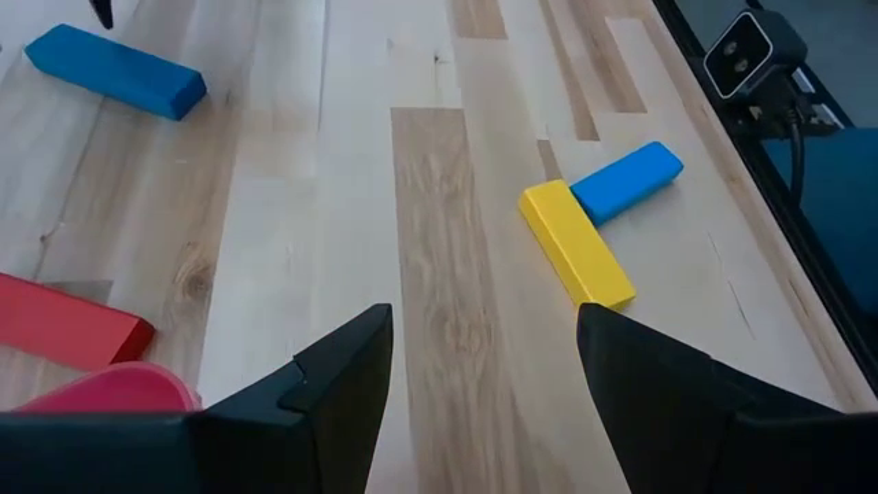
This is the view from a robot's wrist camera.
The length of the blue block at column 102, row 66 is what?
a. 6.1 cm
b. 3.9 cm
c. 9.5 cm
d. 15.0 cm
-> c
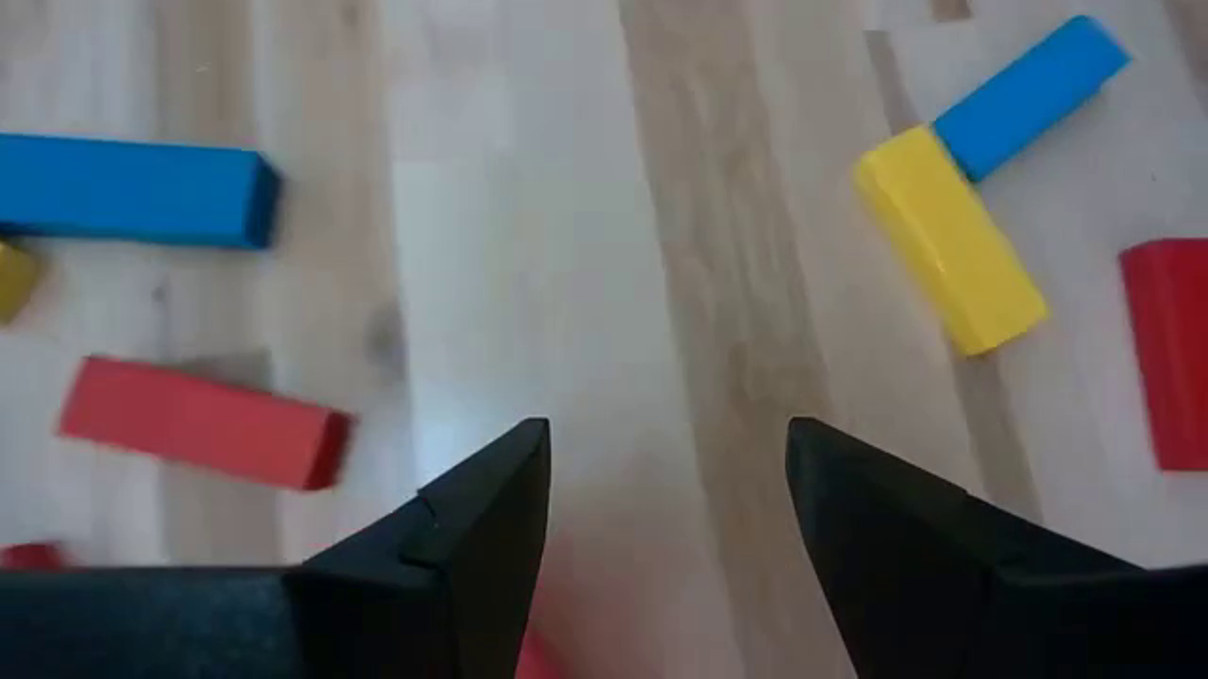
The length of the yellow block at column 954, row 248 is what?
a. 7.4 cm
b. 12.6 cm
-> a
